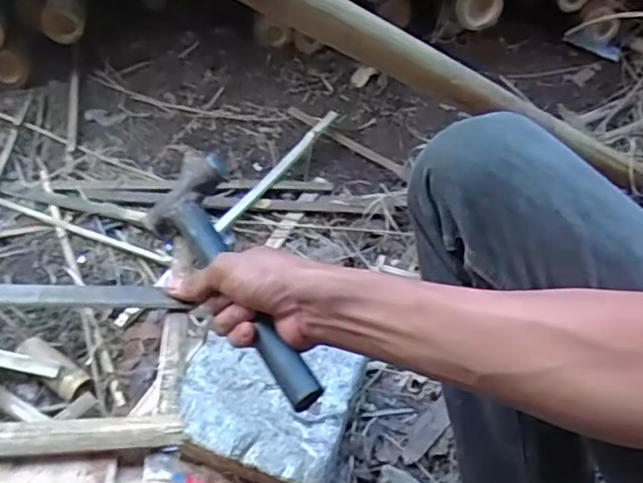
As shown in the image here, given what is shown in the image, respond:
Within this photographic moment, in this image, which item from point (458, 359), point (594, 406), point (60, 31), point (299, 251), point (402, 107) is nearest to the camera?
point (594, 406)

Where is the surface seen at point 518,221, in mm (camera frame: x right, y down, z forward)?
(128, -13, 379)

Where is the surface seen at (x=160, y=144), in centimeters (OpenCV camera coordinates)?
(-28.9, -17.4, 104.8)

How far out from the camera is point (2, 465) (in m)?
0.358

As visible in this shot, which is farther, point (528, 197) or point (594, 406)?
point (528, 197)

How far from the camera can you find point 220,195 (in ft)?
3.083

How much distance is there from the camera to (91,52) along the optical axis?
1114 millimetres

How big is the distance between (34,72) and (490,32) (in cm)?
88.5

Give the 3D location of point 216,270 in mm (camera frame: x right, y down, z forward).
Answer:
(-74, 20, 411)

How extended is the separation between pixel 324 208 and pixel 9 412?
512 millimetres

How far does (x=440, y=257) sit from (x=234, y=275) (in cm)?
15.2

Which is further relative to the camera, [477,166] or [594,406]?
[477,166]

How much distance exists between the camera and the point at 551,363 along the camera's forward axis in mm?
331

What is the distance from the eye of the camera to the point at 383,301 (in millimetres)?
378

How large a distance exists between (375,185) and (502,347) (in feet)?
2.118

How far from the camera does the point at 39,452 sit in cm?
36.0

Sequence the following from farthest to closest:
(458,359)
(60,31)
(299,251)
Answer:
1. (60,31)
2. (299,251)
3. (458,359)

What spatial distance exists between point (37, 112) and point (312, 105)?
50.5 centimetres

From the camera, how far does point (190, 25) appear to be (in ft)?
3.976

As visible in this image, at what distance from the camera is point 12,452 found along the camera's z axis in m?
0.358

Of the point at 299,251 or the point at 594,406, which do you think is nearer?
the point at 594,406

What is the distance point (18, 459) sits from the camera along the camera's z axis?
35.8cm

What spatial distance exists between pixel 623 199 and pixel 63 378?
2.150 ft
